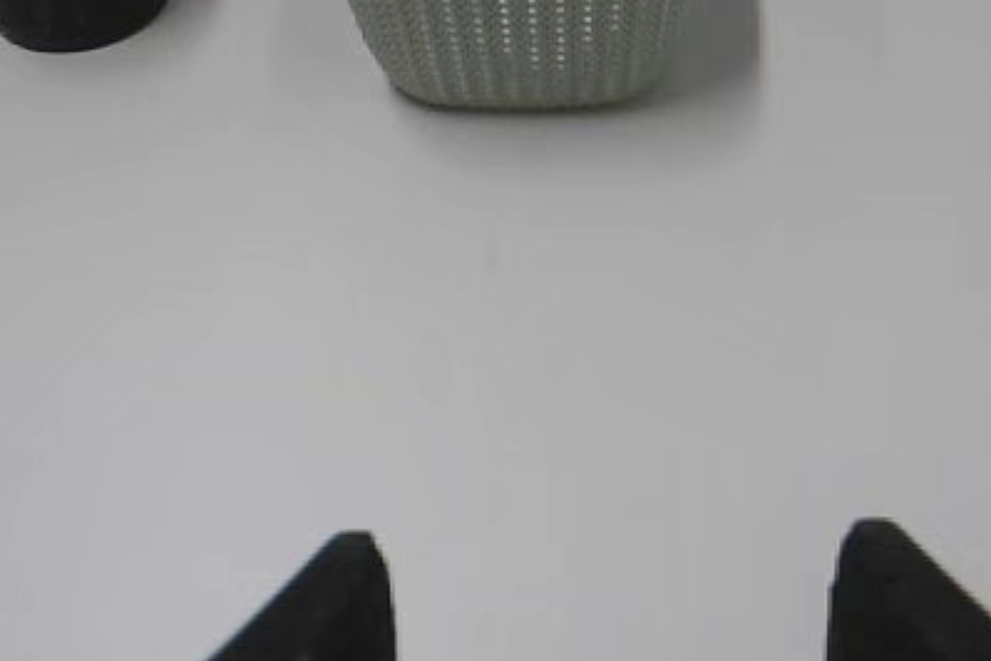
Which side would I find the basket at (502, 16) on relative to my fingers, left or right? left
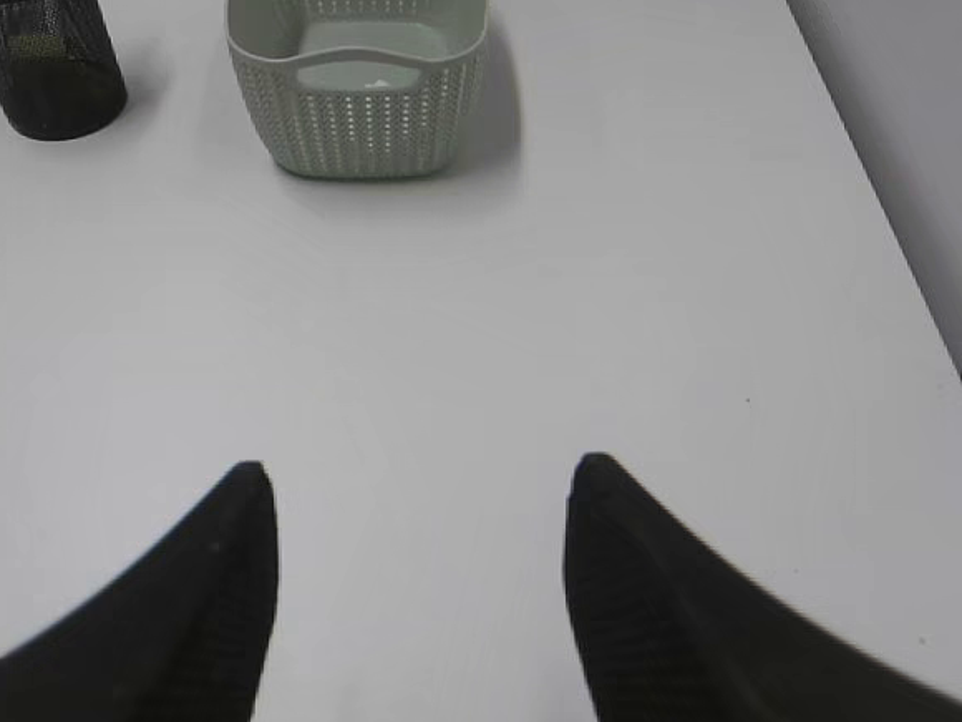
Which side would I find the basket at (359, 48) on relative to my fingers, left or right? left
